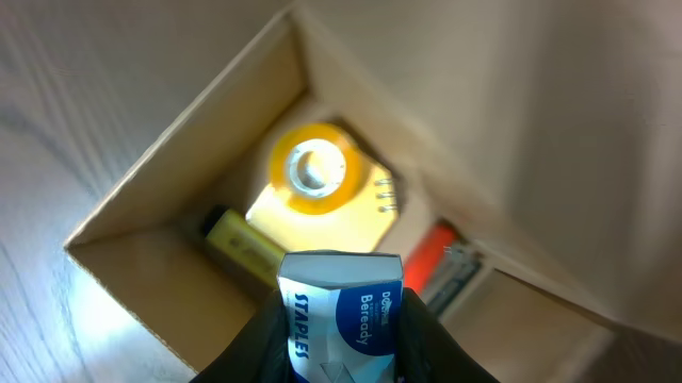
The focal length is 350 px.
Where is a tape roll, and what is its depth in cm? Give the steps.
Position in the image: (315, 159)
Opposite edges: (283, 137), (348, 201)
Size in the image = sqrt((348 - 283)^2 + (201 - 137)^2) = 91 px
Actual size ≈ 5.5 cm
Depth = focal length * actual size / size in the image = 350 * 5.5 / 91 = 21.2 cm
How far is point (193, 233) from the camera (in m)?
0.23
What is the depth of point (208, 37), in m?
0.24
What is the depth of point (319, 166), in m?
0.21
